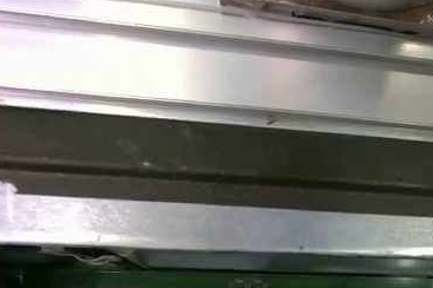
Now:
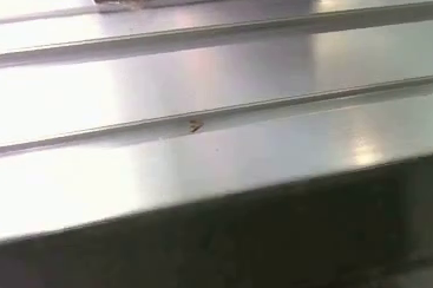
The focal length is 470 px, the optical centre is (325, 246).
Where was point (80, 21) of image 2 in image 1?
[205, 16]
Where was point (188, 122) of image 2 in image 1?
[265, 115]
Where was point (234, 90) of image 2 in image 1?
[310, 99]
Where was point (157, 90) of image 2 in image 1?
[249, 84]
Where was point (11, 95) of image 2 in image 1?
[136, 59]
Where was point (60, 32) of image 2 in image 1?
[187, 21]
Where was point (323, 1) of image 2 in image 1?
[403, 46]
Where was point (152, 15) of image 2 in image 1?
[262, 25]
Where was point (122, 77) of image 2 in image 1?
[224, 66]
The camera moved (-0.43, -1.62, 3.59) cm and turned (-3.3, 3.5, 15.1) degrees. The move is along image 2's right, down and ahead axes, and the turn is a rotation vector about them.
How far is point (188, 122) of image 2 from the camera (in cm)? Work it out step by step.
Match in image 1: (265, 115)
Lens distortion: small
Without the rotation = (265, 115) rotated by (3.3, -3.5, -15.1) degrees = (198, 109)
Shift in y = 109 - 122 = -13 px
Pixels from centre = 109 - 246 = -137 px
Depth = (focal length × move down - pixels from centre × move ahead) / shift = (470 × (-1.62) - (-137) × 3.59) / (-13) = (-761.4 - (-491.83)) / (-13) = -269.57 / (-13) = 20.7 cm
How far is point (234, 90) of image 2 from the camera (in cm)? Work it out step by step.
Match in image 1: (310, 99)
Lens distortion: small
Without the rotation = (310, 99) rotated by (3.3, -3.5, -15.1) degrees = (238, 81)
Shift in y = 81 - 90 = -9 px, too small to triangulate
Depth ≈ 21.9 cm
